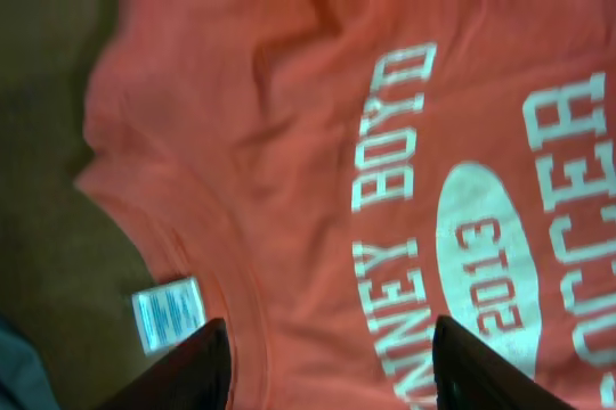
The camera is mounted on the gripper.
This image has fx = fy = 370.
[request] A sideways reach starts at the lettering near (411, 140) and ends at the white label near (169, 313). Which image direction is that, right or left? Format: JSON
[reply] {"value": "left"}
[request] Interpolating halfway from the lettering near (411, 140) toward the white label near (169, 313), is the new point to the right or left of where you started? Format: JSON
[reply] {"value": "left"}
